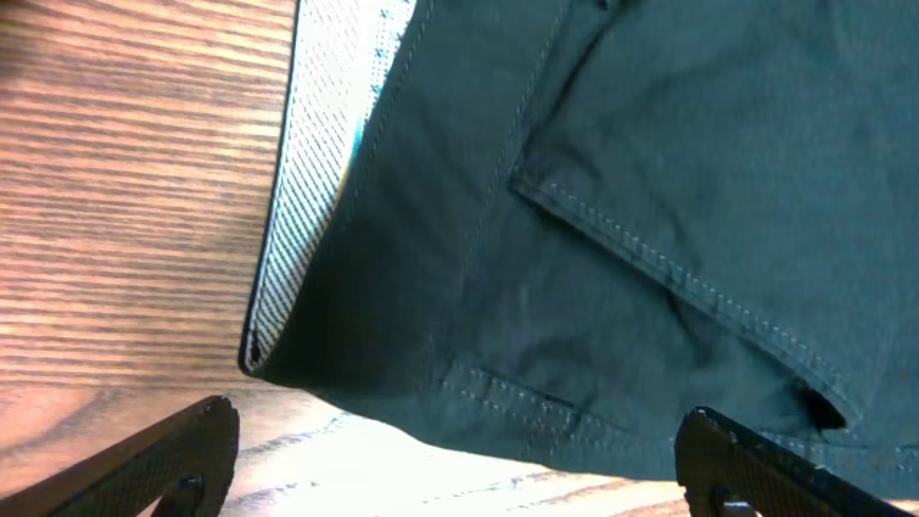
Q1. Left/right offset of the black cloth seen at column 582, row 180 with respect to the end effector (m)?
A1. The arm's lateral step to align the jaws with the black cloth seen at column 582, row 180 is 0.036 m to the right.

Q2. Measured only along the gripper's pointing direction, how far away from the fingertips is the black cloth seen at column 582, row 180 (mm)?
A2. The approach depth from the fingertips to the black cloth seen at column 582, row 180 is about 64 mm.

